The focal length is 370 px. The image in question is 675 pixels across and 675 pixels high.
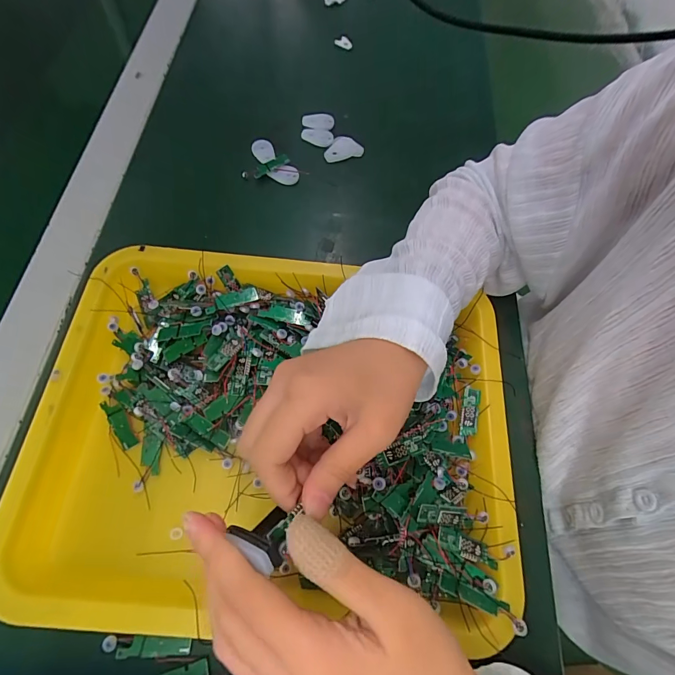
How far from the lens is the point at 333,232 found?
0.37 metres

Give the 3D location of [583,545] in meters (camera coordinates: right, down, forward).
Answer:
(0.175, 0.149, 0.265)

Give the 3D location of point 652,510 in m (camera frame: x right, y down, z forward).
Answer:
(0.171, 0.094, 0.202)

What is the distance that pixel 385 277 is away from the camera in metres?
0.25

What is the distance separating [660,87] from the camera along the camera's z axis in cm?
18.8

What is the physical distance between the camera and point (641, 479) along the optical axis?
210 mm

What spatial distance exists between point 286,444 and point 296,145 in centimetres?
36.0

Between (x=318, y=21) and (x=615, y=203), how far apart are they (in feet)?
2.06

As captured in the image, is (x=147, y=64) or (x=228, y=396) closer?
(x=228, y=396)

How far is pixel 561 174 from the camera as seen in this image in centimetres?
23.6

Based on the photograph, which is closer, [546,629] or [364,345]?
[364,345]

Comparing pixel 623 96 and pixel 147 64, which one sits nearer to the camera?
pixel 623 96

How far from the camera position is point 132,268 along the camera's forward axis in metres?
0.31

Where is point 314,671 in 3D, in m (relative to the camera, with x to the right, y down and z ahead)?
(-0.008, 0.123, 0.137)

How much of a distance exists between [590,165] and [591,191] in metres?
0.01

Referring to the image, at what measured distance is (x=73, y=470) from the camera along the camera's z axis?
0.858 ft

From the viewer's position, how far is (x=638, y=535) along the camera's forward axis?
0.692ft

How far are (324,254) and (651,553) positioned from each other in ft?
1.04

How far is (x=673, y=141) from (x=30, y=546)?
433 mm

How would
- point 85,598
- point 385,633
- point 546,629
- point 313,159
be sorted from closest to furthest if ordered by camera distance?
point 385,633, point 85,598, point 546,629, point 313,159

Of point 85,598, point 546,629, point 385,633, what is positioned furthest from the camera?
point 546,629

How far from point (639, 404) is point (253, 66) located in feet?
2.29

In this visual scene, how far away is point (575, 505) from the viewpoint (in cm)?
26.0
